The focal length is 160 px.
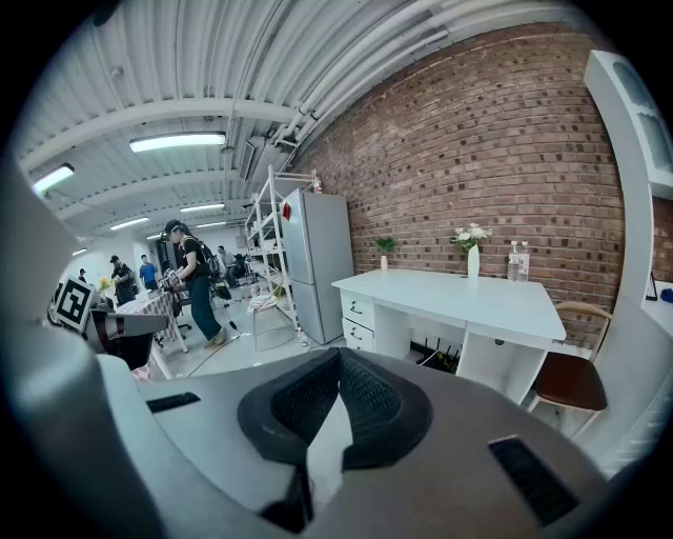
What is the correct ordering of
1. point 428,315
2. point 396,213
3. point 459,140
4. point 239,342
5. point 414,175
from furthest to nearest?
point 239,342 > point 396,213 > point 414,175 > point 459,140 > point 428,315

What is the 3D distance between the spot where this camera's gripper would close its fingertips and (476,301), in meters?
0.76

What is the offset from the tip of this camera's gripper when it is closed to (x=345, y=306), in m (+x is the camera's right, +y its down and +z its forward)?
(0.042, 0.228, 1.035)

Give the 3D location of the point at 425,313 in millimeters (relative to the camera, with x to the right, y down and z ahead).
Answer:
(356, 190, 616)

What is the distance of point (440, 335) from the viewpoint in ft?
3.33

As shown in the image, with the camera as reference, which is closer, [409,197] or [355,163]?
[409,197]

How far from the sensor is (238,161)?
7.413 ft

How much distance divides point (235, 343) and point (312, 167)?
2.45 m

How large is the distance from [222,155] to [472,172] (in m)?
3.32

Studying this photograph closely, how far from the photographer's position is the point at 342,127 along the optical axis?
1403 millimetres

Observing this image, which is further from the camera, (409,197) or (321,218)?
(321,218)

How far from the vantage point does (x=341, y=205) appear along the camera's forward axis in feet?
4.96

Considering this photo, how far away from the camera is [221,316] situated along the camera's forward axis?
2397mm

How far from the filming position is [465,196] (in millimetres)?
805

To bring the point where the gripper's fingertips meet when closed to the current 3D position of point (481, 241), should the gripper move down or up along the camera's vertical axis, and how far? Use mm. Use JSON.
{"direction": "up", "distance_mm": 215}

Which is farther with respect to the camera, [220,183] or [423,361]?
[220,183]

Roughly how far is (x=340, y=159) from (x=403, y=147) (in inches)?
29.97

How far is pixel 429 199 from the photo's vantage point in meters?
0.99

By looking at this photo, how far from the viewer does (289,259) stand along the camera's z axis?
1610mm

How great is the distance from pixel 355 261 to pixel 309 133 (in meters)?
1.64

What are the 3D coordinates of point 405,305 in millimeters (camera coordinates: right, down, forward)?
(293, 171, 687)

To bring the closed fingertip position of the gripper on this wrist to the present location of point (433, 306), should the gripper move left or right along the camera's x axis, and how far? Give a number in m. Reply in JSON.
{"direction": "right", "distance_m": 0.402}

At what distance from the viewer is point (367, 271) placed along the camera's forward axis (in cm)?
160.8

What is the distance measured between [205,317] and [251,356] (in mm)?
783

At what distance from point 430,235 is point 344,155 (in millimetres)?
1214

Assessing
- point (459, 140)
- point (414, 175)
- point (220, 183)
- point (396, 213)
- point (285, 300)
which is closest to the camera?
point (459, 140)

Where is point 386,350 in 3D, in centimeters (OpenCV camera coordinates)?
(32.5, 58.1, 104.3)
